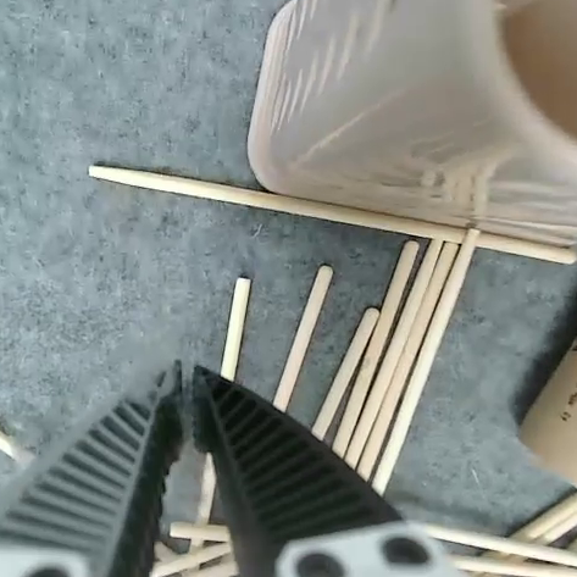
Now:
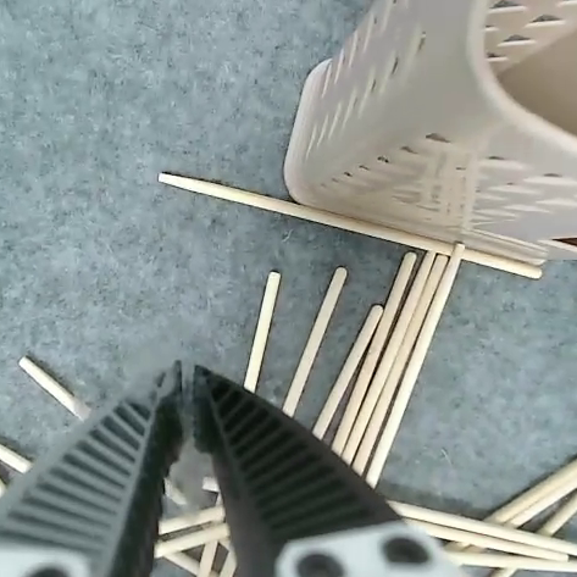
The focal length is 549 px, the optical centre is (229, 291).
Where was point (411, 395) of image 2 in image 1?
[416, 409]
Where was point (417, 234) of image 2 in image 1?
[419, 220]
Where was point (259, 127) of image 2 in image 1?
[212, 95]
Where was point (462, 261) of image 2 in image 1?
[477, 249]
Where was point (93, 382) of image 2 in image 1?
[34, 422]
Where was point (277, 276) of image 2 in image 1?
[247, 281]
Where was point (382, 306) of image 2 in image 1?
[378, 309]
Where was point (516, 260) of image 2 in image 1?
[544, 243]
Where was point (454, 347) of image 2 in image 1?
[467, 349]
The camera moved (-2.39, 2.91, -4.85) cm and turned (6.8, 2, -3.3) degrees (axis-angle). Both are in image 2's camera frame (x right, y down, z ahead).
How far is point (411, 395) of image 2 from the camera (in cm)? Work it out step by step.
Same point in image 1: (416, 409)
Lens distortion: small
With the camera's turn undone = (416, 409) rotated by (-6.8, -2, 3.3) degrees = (392, 488)
Shift in y = 488 - 395 = 93 px
Pixels from centre = 488 - 291 = 197 px
Depth = (focal length × move down - pixels from centre × move ahead) / shift = (549 × 2.91 - 197 × (-4.85)) / 93 = (1597.59 - (-955.45)) / 93 = 2553.04 / 93 = 27.5 cm
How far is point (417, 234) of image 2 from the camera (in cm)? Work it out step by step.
Same point in image 1: (419, 220)
Lens distortion: small
With the camera's turn undone = (419, 220) rotated by (-6.8, -2, 3.3) degrees = (398, 296)
Shift in y = 296 - 234 = 62 px
Pixels from centre = 296 - 291 = 5 px
Depth = (focal length × move down - pixels from centre × move ahead) / shift = (549 × 2.91 - 5 × (-4.85)) / 62 = (1597.59 - (-24.25)) / 62 = 1621.84 / 62 = 26.2 cm
